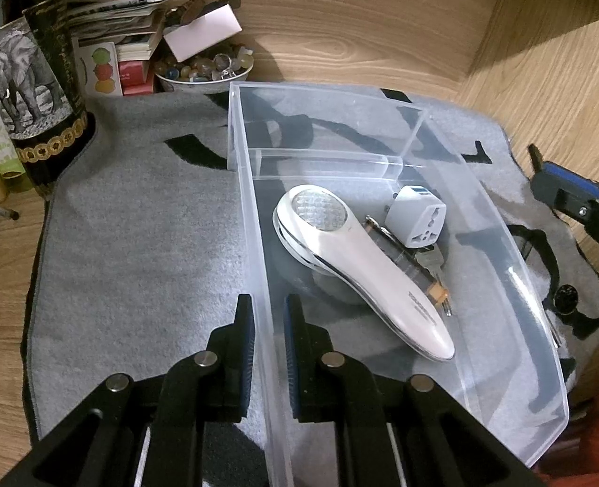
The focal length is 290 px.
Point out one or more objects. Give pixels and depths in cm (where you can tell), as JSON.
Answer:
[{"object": "dark wine bottle", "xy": [31, 67]}, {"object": "grey mat", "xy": [139, 255], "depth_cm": 16.5}, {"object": "clear plastic bin", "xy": [501, 227]}, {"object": "white plug adapter", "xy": [420, 218], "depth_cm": 18.3}]

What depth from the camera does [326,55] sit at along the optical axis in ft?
1.116

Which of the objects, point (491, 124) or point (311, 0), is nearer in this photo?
point (311, 0)

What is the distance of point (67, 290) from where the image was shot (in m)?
0.138

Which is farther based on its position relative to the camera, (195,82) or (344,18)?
(344,18)

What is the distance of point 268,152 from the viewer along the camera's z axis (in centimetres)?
21.3

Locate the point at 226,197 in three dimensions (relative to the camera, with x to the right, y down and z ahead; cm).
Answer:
(-5.4, -3.4, 20.6)

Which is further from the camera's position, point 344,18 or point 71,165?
point 344,18

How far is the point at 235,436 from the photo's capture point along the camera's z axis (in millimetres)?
123

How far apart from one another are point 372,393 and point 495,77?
54.1 cm

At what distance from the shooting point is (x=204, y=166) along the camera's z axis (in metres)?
0.217

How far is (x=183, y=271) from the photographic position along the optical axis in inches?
6.60

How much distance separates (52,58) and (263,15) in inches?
10.20

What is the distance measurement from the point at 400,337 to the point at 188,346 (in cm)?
12.1

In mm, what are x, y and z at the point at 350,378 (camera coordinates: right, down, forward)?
(14, 36, 71)

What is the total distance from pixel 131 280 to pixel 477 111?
531mm

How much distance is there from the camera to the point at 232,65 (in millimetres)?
243

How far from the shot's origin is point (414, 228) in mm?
186
